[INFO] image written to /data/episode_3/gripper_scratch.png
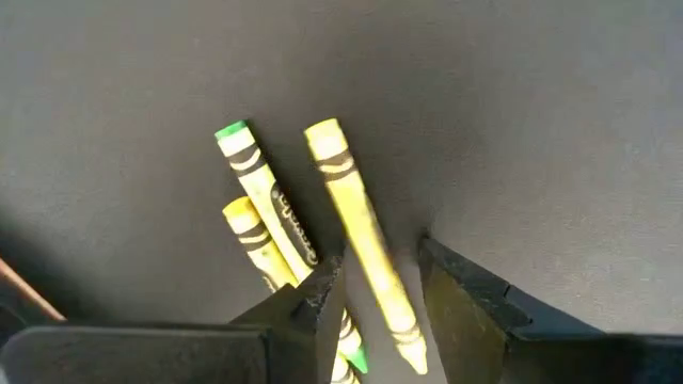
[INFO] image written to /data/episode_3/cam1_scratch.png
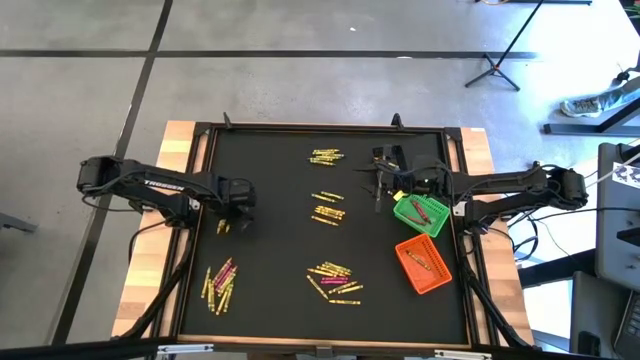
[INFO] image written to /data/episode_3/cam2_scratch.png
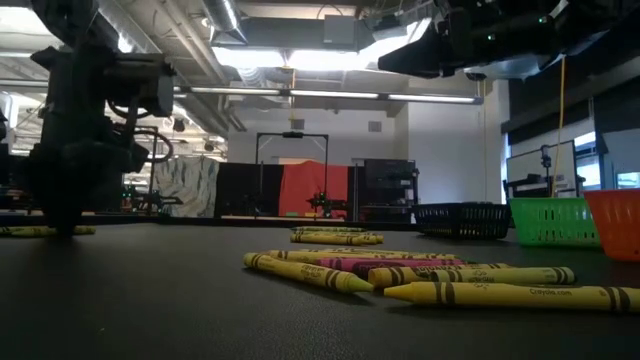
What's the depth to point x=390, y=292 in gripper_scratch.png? 10.7 centimeters
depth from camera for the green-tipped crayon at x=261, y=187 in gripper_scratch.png 9.5 centimeters
